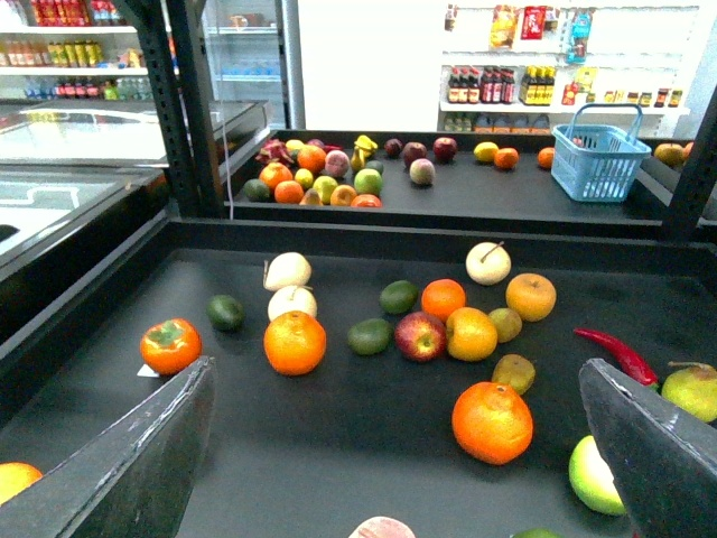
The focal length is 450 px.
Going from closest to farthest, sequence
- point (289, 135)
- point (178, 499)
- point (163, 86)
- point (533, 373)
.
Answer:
point (178, 499) → point (533, 373) → point (163, 86) → point (289, 135)

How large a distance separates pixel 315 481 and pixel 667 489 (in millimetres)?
537

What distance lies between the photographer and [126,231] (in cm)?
101.9

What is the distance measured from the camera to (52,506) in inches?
2.38

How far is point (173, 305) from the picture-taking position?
0.889m

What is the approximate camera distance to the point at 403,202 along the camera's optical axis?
4.392ft

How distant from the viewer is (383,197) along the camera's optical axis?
4.493 feet

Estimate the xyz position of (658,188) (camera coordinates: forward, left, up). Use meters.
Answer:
(1.241, -0.840, 0.240)

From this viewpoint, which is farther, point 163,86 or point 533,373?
point 163,86

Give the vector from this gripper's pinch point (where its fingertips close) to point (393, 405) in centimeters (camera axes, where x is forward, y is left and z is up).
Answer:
(55.5, -4.3, -17.0)

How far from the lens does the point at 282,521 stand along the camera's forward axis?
51.3cm

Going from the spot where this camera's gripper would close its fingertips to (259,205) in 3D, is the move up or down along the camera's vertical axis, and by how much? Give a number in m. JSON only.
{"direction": "up", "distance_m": 0.204}

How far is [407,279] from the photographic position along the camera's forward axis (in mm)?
951

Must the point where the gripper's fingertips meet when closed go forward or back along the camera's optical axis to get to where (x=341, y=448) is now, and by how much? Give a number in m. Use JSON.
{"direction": "forward", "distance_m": 0.494}

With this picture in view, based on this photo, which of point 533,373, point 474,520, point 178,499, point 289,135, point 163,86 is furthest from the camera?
point 289,135

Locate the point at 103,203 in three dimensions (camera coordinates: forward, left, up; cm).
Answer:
(98.4, 56.7, 15.7)

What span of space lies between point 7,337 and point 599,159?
1.452 m

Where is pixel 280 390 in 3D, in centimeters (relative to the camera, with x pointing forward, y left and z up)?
(68.6, 12.1, -17.9)

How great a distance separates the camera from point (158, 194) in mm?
1135

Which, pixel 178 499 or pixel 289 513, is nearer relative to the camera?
pixel 178 499

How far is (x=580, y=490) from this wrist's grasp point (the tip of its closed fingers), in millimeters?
526

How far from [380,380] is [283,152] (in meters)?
1.147

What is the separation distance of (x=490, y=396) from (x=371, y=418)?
0.567 feet

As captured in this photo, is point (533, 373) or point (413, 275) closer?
point (533, 373)

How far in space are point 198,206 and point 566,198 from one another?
104.7cm

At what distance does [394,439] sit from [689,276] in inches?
30.19

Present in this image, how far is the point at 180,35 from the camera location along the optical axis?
89.3cm
